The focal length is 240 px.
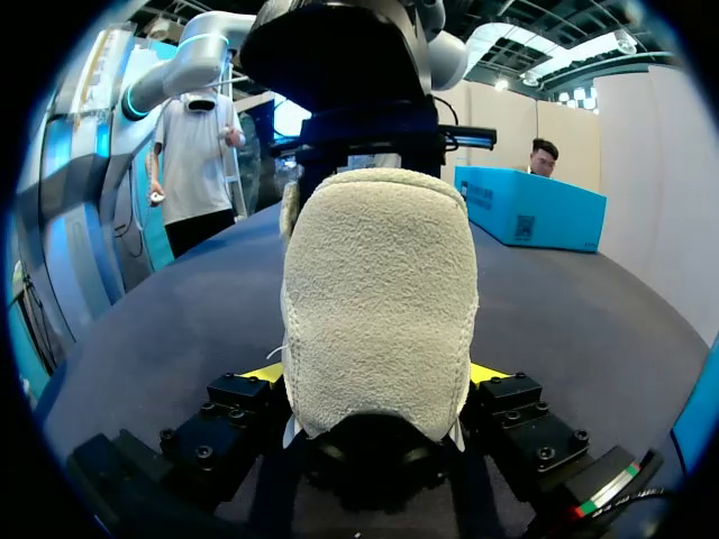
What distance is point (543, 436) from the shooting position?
44 mm

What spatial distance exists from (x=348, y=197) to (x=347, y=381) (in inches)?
2.11

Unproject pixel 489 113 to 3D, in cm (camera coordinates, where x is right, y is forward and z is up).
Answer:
(109.5, 168.3, 155.8)

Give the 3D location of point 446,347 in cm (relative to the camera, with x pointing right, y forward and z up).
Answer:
(2.1, 6.5, -2.1)

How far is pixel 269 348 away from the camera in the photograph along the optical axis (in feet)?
0.543

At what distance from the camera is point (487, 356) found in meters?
0.157

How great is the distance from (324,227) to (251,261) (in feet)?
1.028

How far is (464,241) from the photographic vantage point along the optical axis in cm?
6.8

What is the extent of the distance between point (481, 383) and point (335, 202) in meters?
0.084

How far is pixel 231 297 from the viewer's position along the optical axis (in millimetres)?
232

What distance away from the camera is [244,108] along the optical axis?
5.699 feet

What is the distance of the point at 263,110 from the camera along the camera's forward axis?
5.683 feet

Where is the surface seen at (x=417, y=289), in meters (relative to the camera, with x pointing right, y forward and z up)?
(0.012, 0.065, -0.004)

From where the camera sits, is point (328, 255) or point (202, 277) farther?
point (202, 277)

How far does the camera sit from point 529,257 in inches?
13.32

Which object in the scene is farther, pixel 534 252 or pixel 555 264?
pixel 534 252

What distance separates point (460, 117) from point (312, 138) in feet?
7.445

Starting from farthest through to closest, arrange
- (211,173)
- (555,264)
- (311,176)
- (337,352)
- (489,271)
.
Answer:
(211,173) > (555,264) > (489,271) > (311,176) > (337,352)

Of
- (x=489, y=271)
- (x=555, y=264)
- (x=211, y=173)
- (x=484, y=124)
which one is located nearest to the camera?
(x=489, y=271)

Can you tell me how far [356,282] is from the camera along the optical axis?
66mm

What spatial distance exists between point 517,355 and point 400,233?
15.6 cm

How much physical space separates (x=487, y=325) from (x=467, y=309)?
14.6 centimetres

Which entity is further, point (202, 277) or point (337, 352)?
point (202, 277)
